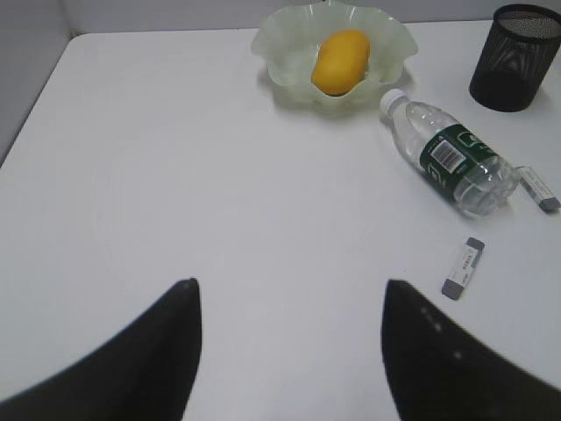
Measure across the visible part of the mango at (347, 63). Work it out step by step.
Actual size ≈ 6.5 cm
Edges: (318, 54), (366, 69)
Apparent size = √((366 − 318)² + (69 − 54)²) = 50 px
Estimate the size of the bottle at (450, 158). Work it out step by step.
Actual size ≈ 17.7 cm
Edges: (381, 100), (503, 202)
Apparent size = √((503 − 381)² + (202 − 100)²) = 159 px
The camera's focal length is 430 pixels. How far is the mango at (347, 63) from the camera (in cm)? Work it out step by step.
Distance from the camera = focal length × actual size ÷ apparent size = 430 × 6.5 ÷ 50 = 55.9 cm
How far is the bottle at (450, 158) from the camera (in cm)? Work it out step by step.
Distance from the camera = focal length × actual size ÷ apparent size = 430 × 17.7 ÷ 159 = 47.9 cm
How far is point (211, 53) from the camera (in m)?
0.64
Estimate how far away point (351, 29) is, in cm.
62.3
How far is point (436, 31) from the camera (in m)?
0.67
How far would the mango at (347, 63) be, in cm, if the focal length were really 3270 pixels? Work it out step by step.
Distance from the camera = focal length × actual size ÷ apparent size = 3270 × 6.5 ÷ 50 = 425.1 cm
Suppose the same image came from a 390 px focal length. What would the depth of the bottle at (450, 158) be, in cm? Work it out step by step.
Distance from the camera = focal length × actual size ÷ apparent size = 390 × 17.7 ÷ 159 = 43.4 cm
